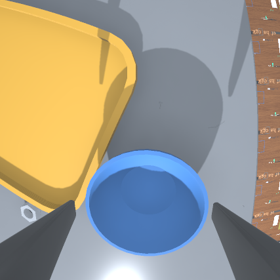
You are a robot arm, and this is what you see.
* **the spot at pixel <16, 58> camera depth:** 17 cm
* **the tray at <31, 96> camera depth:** 18 cm
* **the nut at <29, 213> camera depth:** 21 cm
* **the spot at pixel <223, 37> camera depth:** 15 cm
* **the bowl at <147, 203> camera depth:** 19 cm
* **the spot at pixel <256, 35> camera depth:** 79 cm
